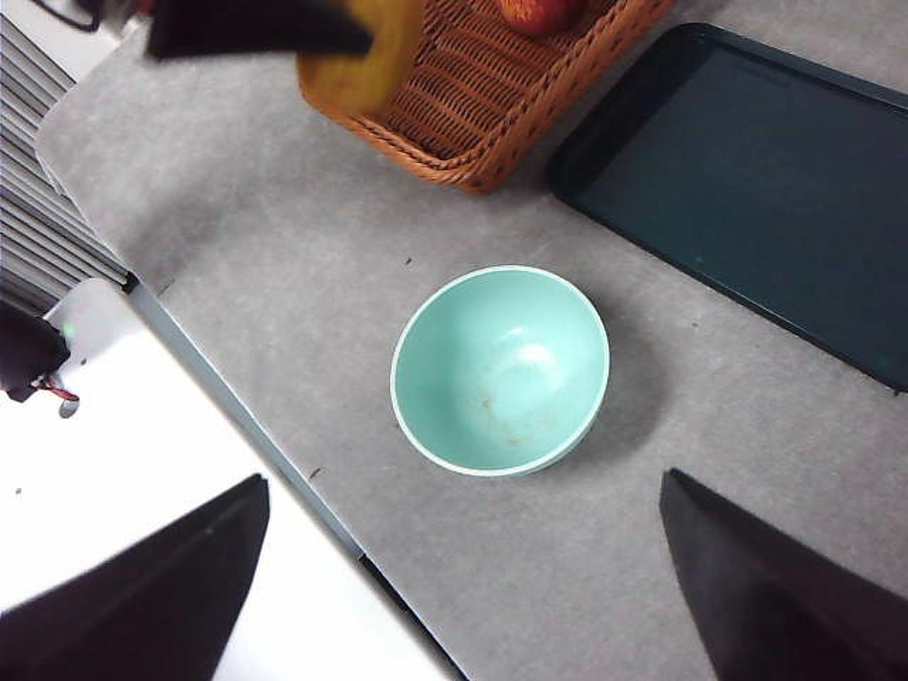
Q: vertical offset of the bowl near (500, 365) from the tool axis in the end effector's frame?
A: 8.6cm down
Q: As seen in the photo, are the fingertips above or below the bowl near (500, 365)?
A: below
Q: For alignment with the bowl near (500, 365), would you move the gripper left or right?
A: right
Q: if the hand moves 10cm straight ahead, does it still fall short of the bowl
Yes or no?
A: yes
